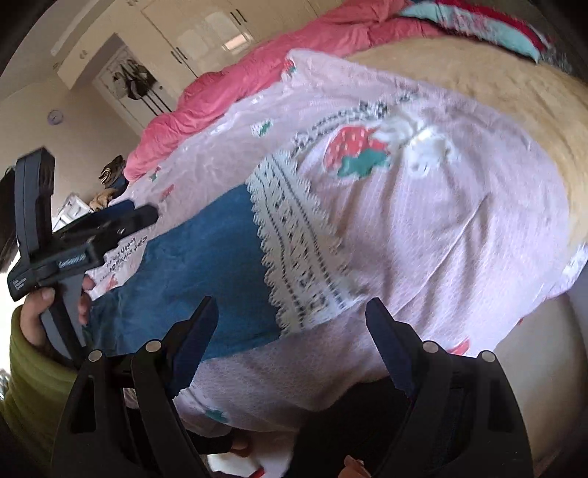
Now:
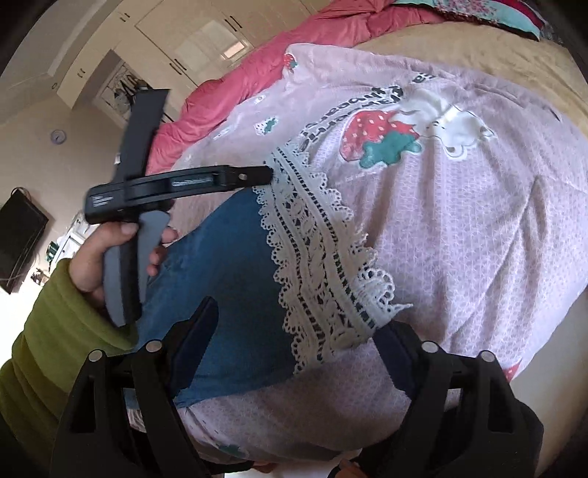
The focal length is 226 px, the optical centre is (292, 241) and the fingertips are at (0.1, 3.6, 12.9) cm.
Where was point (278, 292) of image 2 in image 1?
[264, 273]
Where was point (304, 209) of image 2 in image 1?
[289, 210]
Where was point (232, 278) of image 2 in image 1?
[225, 262]
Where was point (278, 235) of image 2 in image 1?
[267, 229]
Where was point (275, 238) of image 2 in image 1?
[264, 232]
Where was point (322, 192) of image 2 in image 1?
[304, 197]
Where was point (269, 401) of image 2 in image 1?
[254, 361]
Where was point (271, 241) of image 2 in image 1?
[261, 234]
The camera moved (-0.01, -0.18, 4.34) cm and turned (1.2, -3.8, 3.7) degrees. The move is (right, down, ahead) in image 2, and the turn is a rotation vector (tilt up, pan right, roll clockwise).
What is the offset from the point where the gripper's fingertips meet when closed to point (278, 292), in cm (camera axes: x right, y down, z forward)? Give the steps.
In image 1: (264, 273)
Lens distortion: small
Corrected for the turn = (264, 273) rotated by (-1.2, 3.8, -3.7) degrees = (281, 279)
Parallax in y = 279 - 292 = -13 px
Pixels from centre = 279 - 241 = 38 px
Depth = (focal length · move down - pixels from centre · move ahead) / parallax = (226 · (-0.18) - 38 · 4.34) / (-13) = (-40.68 - 164.92) / (-13) = -205.6 / (-13) = 15.8 cm
Right of the camera = (x - centre x) · depth / focal length = (278 - 292) · 15.8 / 226 = -1.0 cm
Down from the camera = (y - centre y) · depth / focal length = (292 - 241) · 15.8 / 226 = 3.6 cm
Offset = (right, down, depth) - fingertips = (-1.0, 3.6, 15.8) - (0.1, 3.6, 12.9) = (-1.1, 0.0, 2.9) cm
Between the fingers? no
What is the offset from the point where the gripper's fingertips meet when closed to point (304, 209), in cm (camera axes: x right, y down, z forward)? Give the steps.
In image 1: (289, 210)
Lens distortion: small
Corrected for the turn = (289, 210) rotated by (-1.2, 3.8, -3.7) degrees = (302, 215)
Parallax in y = 215 - 209 = 6 px, too small to triangulate
Depth ≈ 17.2 cm
Right of the camera = (x - centre x) · depth / focal length = (304 - 292) · 17.2 / 226 = 0.9 cm
Down from the camera = (y - centre y) · depth / focal length = (209 - 241) · 17.2 / 226 = -2.4 cm
Offset = (right, down, depth) - fingertips = (0.9, -2.4, 17.2) - (0.1, 3.6, 12.9) = (0.8, -6.0, 4.3) cm
Between the fingers? no
